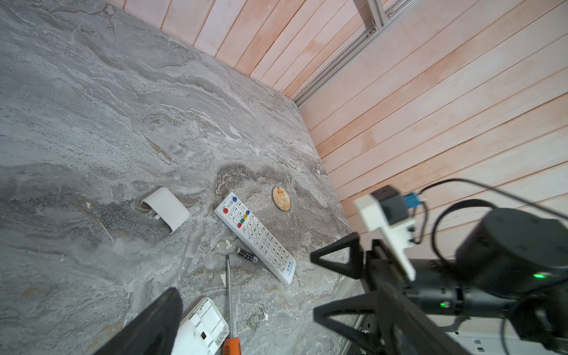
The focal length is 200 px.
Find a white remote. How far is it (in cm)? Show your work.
Pixel: (231, 210)
Opposite edges: (222, 201), (293, 274)
Span in the image = sqrt((293 - 222)**2 + (274 - 201)**2) = 102 px
Real span ~ 18.0 cm
Depth = focal length * real span / span in the image = 200 * 18.0 / 102 = 35.3 cm
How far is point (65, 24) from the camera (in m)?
0.28
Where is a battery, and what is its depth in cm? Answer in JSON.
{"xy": [245, 254], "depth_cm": 32.7}
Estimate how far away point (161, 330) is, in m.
0.08
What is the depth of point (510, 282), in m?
0.17
